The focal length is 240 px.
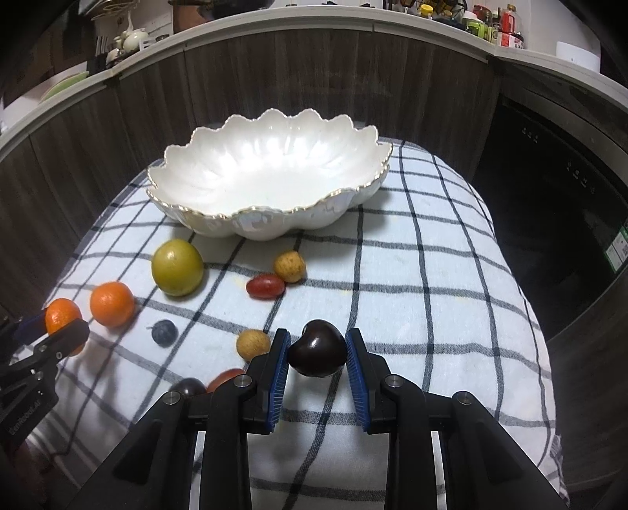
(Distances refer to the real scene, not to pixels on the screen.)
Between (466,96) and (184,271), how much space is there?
2.740ft

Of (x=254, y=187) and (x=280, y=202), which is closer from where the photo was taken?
(x=280, y=202)

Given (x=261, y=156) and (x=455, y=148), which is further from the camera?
(x=455, y=148)

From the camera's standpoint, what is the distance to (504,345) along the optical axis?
14.4 cm

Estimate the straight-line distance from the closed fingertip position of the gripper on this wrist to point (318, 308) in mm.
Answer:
56

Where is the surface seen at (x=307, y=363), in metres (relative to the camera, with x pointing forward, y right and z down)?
(0.105, -0.004, 0.042)

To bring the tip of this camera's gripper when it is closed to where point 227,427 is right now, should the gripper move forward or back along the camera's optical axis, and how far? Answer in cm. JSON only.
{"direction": "back", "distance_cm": 7.7}

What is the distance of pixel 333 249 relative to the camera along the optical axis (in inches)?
8.90

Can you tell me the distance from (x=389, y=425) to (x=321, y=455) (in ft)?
0.279

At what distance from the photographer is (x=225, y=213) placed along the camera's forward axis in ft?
0.829

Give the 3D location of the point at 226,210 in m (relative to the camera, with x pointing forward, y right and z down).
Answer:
(0.256, -0.103, -0.069)

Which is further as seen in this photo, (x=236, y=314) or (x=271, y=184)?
(x=271, y=184)

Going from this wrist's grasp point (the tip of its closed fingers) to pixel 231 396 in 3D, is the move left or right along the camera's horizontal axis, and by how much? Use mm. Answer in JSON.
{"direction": "left", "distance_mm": 28}

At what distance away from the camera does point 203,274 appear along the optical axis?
20.8 cm

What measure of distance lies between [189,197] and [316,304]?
21.0 cm

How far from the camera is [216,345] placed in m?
0.163

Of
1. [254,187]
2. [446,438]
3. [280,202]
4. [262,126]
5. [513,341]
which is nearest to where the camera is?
[446,438]

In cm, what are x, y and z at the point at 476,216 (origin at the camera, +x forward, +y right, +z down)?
(25.7, 20.5, -7.1)

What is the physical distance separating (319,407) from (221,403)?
0.302 feet

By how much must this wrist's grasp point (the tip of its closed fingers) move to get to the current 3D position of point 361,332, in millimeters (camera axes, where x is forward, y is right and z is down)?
(41, 32, 8)

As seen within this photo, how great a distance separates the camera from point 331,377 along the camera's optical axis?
0.149 m

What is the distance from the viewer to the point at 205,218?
16.5 centimetres

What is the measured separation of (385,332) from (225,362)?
0.388 ft

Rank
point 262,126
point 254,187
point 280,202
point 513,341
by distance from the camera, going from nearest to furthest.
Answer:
point 513,341 → point 280,202 → point 254,187 → point 262,126

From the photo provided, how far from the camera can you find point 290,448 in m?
0.117

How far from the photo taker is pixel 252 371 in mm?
83

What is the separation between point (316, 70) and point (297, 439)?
2.602ft
